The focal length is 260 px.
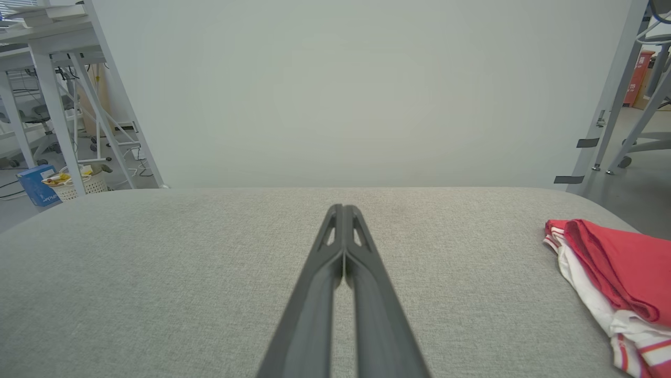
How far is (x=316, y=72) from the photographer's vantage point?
0.60 m

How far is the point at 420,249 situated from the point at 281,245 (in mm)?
173

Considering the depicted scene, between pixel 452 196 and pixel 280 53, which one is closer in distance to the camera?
pixel 452 196

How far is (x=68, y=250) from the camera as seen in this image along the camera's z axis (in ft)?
1.18

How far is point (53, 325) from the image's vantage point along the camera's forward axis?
9.91 inches

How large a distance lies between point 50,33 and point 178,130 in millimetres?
615

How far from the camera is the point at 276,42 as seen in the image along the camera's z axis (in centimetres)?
58.6

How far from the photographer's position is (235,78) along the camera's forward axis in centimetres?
64.4

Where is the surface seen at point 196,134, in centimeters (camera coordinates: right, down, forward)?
(-39.9, -15.7, 74.6)

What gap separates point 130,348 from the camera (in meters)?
0.23

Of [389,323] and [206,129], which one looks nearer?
[389,323]

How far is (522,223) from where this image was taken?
348 millimetres

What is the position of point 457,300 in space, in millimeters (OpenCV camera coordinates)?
(119, 107, 246)

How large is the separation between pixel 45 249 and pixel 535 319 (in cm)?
63.5

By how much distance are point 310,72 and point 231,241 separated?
0.43 meters

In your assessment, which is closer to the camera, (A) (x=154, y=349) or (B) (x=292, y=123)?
(A) (x=154, y=349)

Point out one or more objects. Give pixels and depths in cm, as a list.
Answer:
- garment [613, 256]: 23.7 cm

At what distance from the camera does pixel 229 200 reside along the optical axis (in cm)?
46.9
